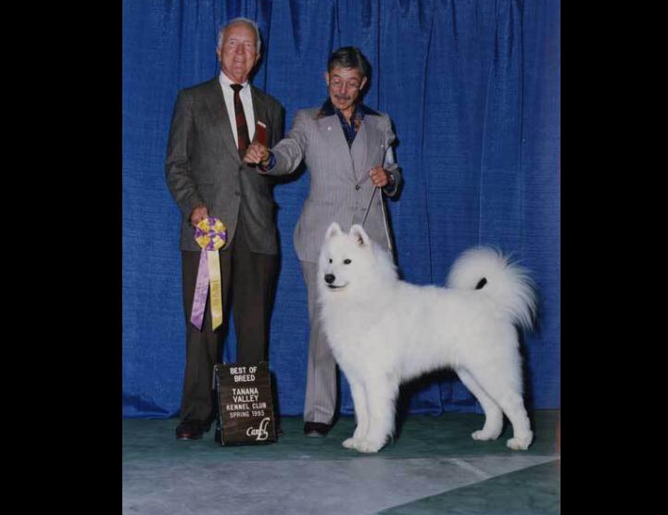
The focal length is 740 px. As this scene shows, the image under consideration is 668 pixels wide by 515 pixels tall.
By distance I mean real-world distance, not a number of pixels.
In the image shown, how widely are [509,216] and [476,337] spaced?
57.3 inches

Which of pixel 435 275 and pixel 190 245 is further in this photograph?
pixel 435 275

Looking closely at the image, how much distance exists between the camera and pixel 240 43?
426 centimetres

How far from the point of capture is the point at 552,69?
17.3 feet

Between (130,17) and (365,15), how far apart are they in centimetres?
155

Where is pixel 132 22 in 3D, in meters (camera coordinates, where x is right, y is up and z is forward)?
(-1.30, 1.52, 4.79)

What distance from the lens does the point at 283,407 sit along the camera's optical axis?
16.7ft

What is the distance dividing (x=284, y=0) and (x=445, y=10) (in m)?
1.11

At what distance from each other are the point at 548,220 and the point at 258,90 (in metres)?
2.24

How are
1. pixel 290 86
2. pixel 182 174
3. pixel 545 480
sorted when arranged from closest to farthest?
1. pixel 545 480
2. pixel 182 174
3. pixel 290 86

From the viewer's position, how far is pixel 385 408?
3.93 m

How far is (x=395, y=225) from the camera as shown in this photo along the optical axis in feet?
17.0

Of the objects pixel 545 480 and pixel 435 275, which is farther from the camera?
pixel 435 275

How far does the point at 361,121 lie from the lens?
14.5ft

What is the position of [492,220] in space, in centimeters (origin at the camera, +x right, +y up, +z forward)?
(112, 26, 521)

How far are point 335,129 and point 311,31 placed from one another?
3.39 ft

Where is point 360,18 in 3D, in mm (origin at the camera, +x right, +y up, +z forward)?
(183, 1622, 5026)

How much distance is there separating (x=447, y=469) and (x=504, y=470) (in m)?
0.28

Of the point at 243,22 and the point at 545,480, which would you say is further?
the point at 243,22

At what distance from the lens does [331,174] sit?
4.31m

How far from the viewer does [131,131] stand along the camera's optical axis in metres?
4.82

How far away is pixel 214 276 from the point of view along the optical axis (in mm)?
4222

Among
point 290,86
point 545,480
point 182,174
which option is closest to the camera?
point 545,480
